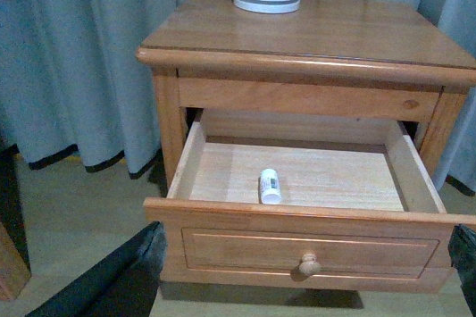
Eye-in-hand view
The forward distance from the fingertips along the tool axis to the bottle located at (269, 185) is 35.7 cm.
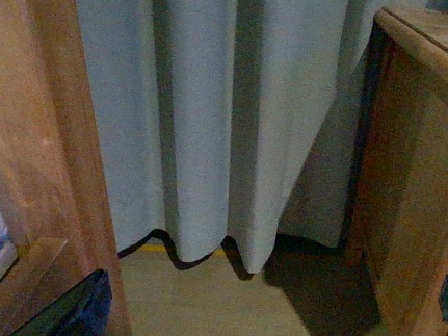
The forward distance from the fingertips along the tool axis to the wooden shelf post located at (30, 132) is 19.2 cm.
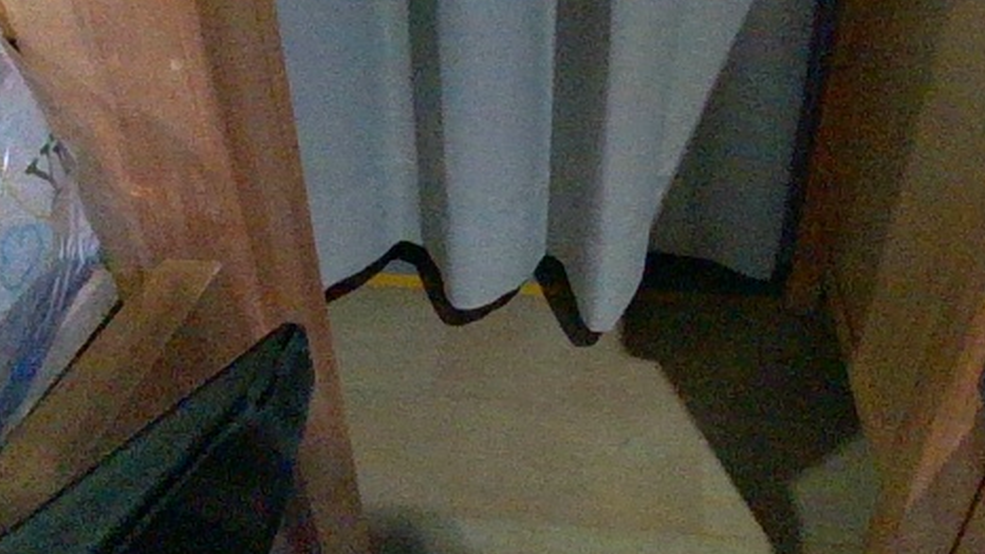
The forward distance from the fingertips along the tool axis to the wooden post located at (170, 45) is 19.0 cm.
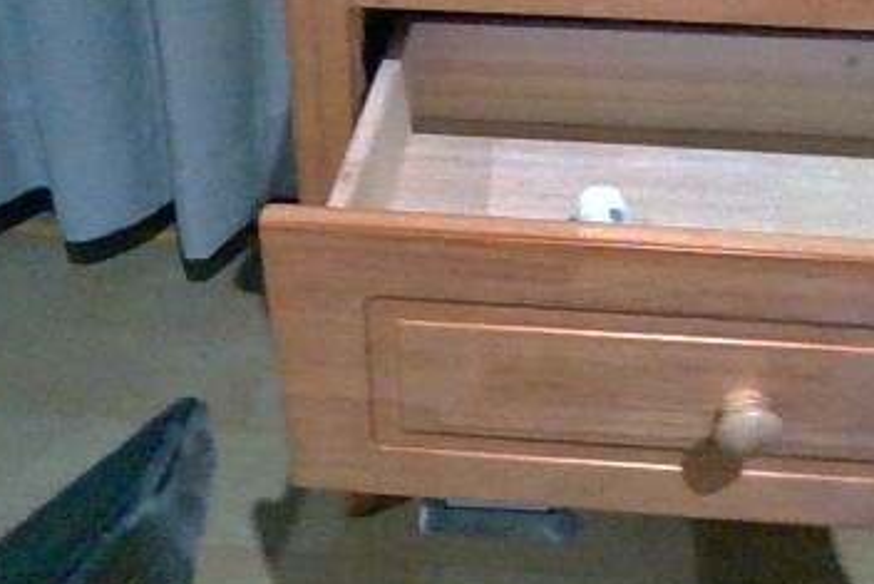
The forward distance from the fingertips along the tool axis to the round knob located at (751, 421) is 21.6 cm.
